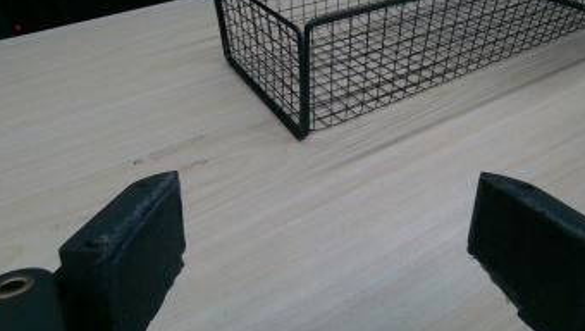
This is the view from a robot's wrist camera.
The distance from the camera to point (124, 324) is 68 mm.
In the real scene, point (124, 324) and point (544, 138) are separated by 276 mm, point to point.
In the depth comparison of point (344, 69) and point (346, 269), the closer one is point (346, 269).
